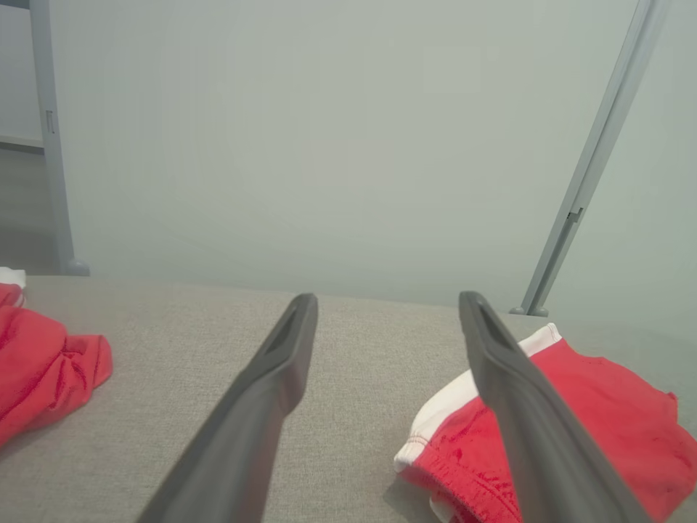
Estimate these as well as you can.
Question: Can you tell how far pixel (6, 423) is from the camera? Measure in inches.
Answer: 8 inches

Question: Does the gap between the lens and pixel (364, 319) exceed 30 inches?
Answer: no

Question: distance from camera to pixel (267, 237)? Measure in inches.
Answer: 27 inches

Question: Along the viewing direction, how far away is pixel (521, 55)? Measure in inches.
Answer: 24 inches

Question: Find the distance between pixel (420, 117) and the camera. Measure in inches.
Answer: 25 inches

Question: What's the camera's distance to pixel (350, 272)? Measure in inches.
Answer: 29 inches

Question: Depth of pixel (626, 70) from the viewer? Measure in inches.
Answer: 25 inches

